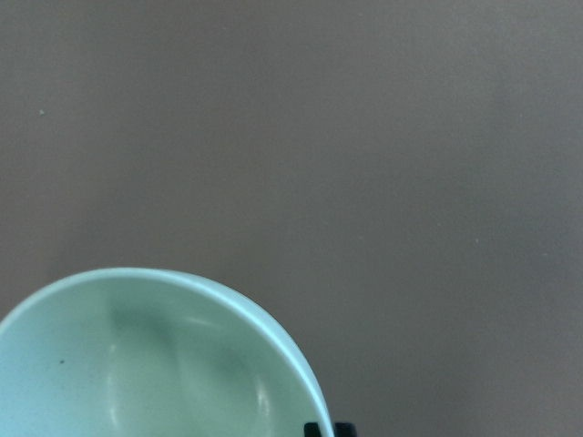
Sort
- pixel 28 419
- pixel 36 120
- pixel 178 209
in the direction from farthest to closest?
pixel 36 120
pixel 178 209
pixel 28 419

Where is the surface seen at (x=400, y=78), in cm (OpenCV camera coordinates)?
(5.2, -6.7, 20.3)

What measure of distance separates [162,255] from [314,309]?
0.084 metres

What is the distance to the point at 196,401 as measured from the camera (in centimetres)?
19.8

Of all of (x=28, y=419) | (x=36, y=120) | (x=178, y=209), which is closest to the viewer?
(x=28, y=419)

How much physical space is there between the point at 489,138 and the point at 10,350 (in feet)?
0.745

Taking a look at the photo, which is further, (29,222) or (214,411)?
(29,222)

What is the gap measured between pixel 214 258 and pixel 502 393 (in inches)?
5.72

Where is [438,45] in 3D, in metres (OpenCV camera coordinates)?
(0.070, -0.082, 0.201)

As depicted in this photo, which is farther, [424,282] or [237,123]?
[237,123]

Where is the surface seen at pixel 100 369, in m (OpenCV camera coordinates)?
(-0.088, 0.070, 0.192)

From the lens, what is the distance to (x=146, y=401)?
0.197m

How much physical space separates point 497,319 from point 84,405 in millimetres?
188

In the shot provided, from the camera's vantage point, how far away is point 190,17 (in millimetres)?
228

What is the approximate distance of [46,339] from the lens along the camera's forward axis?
0.180 meters

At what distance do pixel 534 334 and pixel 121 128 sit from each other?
22.6 centimetres

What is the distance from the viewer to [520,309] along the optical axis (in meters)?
0.184

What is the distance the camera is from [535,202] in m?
0.187

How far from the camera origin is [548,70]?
0.624 ft

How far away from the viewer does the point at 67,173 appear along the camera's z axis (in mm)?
234

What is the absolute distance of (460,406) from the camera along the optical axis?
0.185 meters

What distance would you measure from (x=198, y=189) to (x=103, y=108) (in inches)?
2.90

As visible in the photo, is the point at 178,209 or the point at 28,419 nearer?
the point at 28,419
